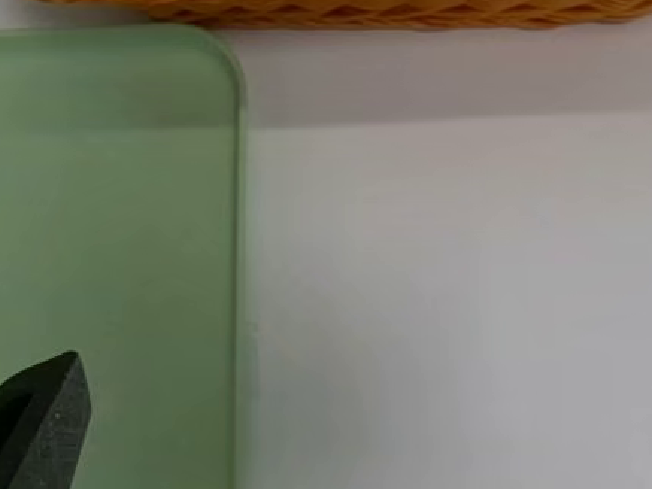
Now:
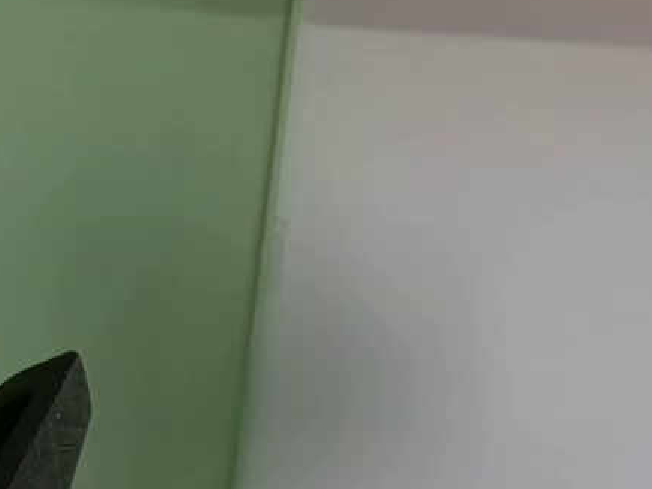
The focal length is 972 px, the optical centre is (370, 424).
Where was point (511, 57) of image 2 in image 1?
[456, 135]
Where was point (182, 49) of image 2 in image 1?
[137, 164]
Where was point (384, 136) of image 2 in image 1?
[341, 227]
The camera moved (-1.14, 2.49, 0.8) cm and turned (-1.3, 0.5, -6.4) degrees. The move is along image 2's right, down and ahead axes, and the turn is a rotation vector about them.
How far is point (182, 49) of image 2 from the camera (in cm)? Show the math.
Same point in image 1: (137, 164)
Lens distortion: small
Without the rotation = (137, 164) rotated by (1.3, -0.5, 6.4) degrees = (158, 115)
Shift in y = 115 - 49 = 66 px
Pixels from centre = 115 - 424 = -309 px
Depth = (focal length · move down - pixels from centre · move ahead) / shift = (972 · 2.49 - (-309) · 0.8) / 66 = (2420.28 - (-247.2)) / 66 = 2667.48 / 66 = 40.4 cm
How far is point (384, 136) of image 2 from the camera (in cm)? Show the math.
Same point in image 1: (341, 227)
Lens distortion: small
Without the rotation = (341, 227) rotated by (1.3, -0.5, 6.4) degrees = (356, 201)
Shift in y = 201 - 136 = 65 px
Pixels from centre = 201 - 424 = -223 px
Depth = (focal length · move down - pixels from centre · move ahead) / shift = (972 · 2.49 - (-223) · 0.8) / 65 = (2420.28 - (-178.4)) / 65 = 2598.68 / 65 = 40.0 cm
